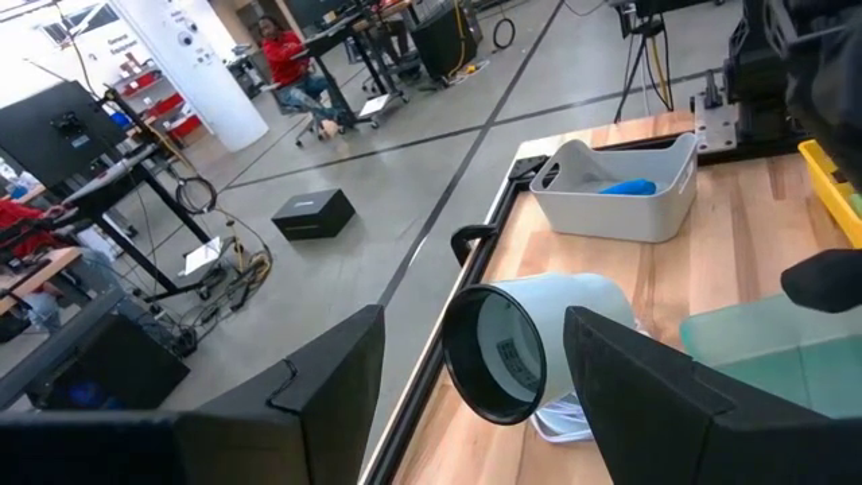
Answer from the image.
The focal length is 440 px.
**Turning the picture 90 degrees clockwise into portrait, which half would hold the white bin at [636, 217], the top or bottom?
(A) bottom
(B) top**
A

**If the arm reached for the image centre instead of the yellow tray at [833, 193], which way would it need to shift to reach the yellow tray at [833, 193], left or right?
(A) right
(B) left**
A

